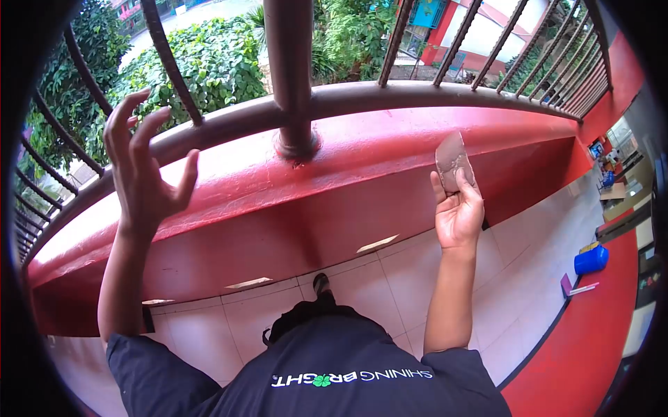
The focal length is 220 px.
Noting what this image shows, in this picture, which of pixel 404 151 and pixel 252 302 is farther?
pixel 252 302

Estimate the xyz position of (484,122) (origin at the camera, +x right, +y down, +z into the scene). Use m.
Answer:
(0.348, -0.206, 0.406)

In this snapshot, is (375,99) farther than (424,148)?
No

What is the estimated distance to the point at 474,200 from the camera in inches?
10.13

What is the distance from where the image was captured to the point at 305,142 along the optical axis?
0.929 ft

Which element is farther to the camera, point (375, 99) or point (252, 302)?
point (252, 302)

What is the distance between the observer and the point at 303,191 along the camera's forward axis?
0.282 metres

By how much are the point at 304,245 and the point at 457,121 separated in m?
1.076

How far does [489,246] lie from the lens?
64.50 inches

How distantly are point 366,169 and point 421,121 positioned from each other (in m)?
0.167

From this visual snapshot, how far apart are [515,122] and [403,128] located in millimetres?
442

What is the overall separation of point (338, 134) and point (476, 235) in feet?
0.851

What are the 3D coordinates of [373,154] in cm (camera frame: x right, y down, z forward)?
(4.8, -8.0, 31.8)

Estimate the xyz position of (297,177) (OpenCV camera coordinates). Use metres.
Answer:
(-0.061, -0.040, 0.289)

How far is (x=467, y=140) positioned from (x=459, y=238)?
0.226m

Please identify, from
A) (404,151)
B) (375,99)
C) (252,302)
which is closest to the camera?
(375,99)

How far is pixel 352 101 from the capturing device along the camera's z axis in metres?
0.250

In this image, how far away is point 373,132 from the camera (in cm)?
33.6

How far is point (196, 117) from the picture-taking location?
0.619 feet

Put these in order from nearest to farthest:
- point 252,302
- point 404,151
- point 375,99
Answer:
point 375,99
point 404,151
point 252,302

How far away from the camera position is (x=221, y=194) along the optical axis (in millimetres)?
266

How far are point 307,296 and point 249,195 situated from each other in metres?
1.234

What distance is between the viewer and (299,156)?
292 mm
